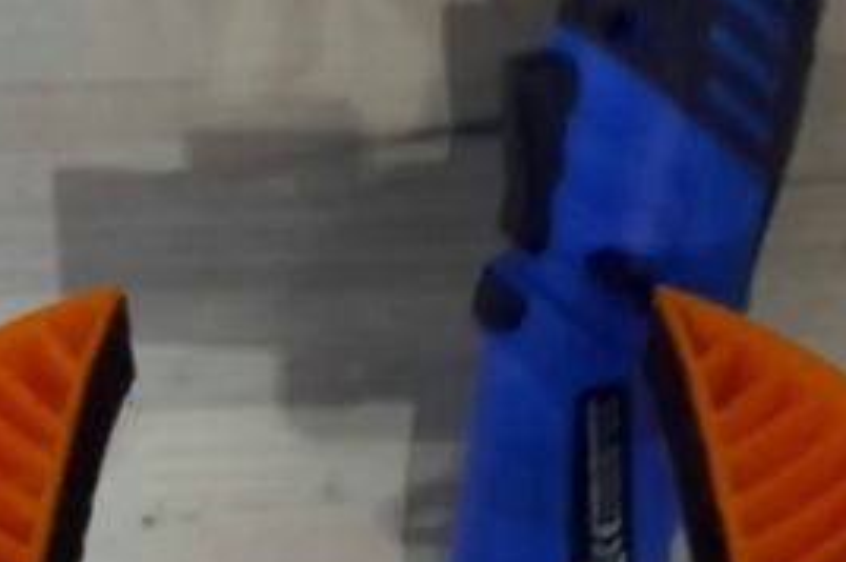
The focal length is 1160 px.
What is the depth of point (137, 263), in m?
0.24
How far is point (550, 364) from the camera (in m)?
0.20
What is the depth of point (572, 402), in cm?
20.2
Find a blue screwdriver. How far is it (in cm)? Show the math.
Pixel: (645, 247)
Endpoints: (507, 237), (749, 282)
Size in pixels = sqrt((749 - 507)^2 + (282 - 237)^2) = 246 px
Physical size: about 4.3 cm
Depth = focal length * physical size / size in pixels = 1160 * 4.3 / 246 = 20.3 cm
